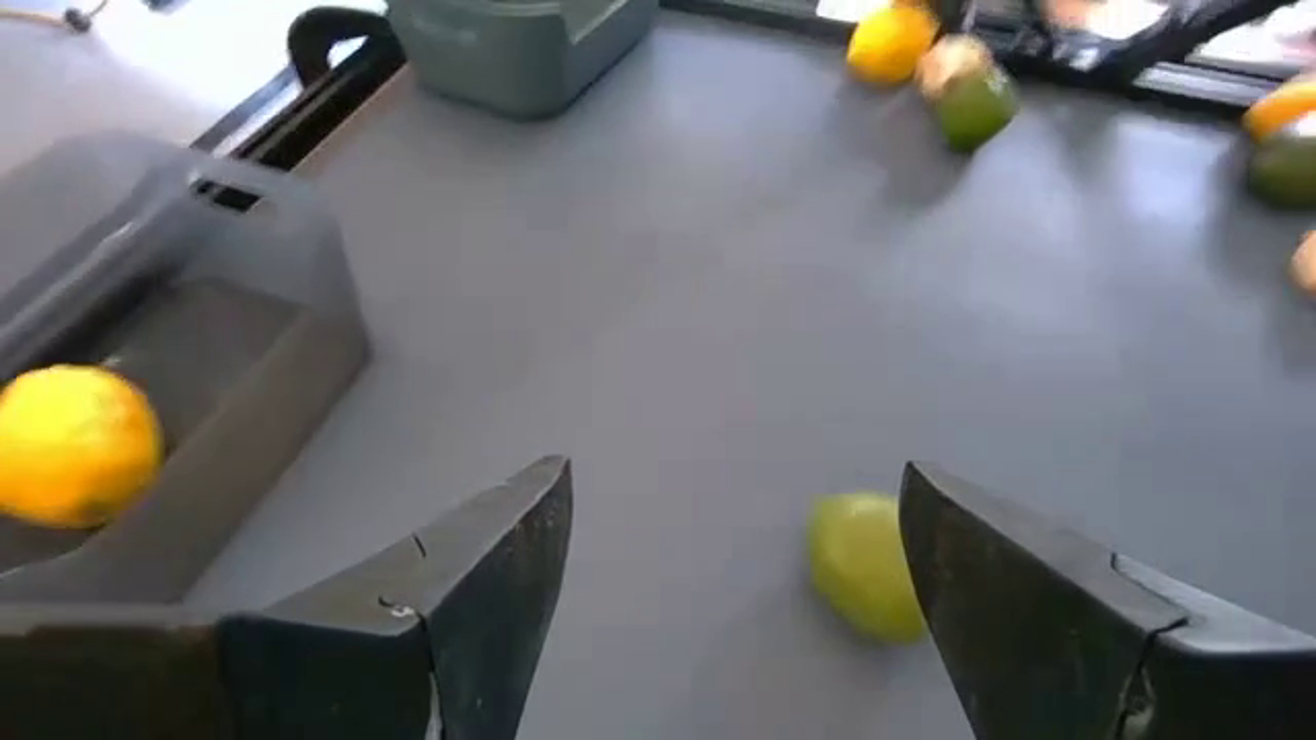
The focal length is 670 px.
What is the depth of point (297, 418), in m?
0.288
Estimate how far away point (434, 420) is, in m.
0.309
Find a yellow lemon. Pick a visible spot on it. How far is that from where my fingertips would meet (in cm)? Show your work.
Where the fingertips would meet: at (725, 494), depth ≈ 11.0 cm
Yellow lemon: at (893, 38), depth ≈ 47.4 cm
Ahead = object depth - fingertip depth = 47.4 - 11.0 = 36.4 cm
Right of the fingertips ≈ 15.5 cm
Down from the fingertips ≈ -26.3 cm
Total distance = sqrt(ahead^2 + right^2 + down^2) = sqrt(36.4^2 + 15.5^2 + (-26.3)^2) = 47.5 cm
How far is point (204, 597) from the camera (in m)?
0.258
